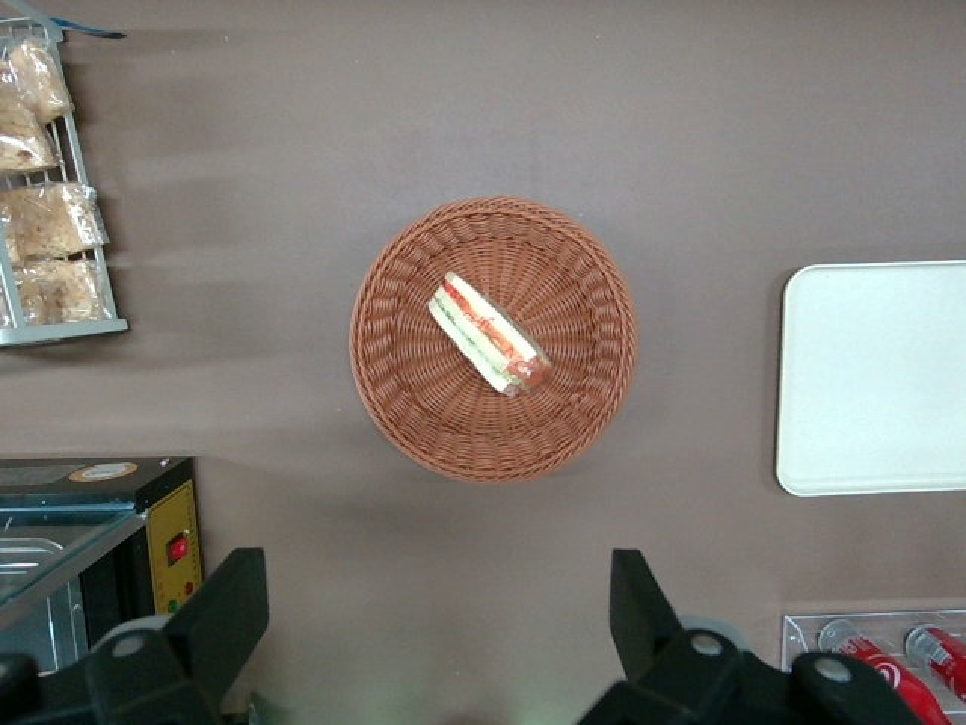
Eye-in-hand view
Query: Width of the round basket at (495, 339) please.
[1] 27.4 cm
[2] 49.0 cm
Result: [1]
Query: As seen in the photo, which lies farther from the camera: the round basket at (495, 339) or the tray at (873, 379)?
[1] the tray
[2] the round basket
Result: [1]
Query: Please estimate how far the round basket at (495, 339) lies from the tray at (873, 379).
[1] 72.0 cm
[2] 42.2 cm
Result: [2]
